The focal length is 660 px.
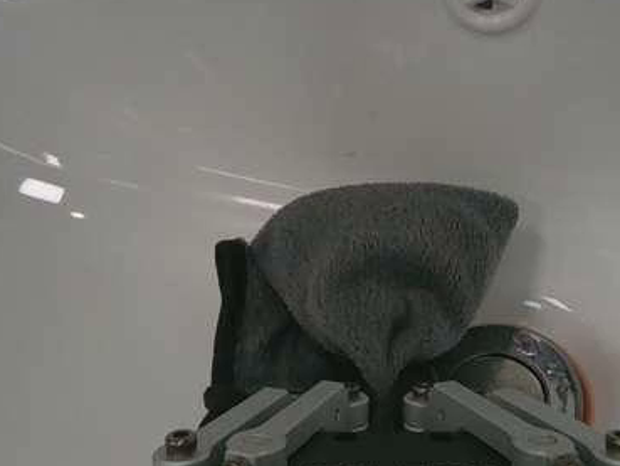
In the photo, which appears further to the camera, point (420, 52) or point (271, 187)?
point (271, 187)

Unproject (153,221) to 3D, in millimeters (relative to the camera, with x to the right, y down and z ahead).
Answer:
(-65, -5, 277)

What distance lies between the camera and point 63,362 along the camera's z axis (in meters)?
0.274

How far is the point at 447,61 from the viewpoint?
210 millimetres

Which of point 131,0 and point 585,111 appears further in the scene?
point 131,0

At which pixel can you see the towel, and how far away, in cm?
(378, 278), 17.4 cm

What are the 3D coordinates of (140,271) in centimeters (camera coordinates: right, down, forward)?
(-7.0, 1.6, 27.6)

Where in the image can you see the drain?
(530, 362)

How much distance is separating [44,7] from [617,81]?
20.7 centimetres

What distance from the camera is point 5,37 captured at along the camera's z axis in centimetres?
26.1

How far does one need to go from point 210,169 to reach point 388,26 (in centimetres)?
9.6

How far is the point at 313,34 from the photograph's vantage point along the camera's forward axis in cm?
22.1

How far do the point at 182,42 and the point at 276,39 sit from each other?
0.121ft

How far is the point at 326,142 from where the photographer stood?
0.795 ft

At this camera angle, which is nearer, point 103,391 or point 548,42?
point 548,42

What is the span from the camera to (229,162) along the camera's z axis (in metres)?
0.262

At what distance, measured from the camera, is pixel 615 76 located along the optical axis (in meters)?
0.195

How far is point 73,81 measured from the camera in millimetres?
263
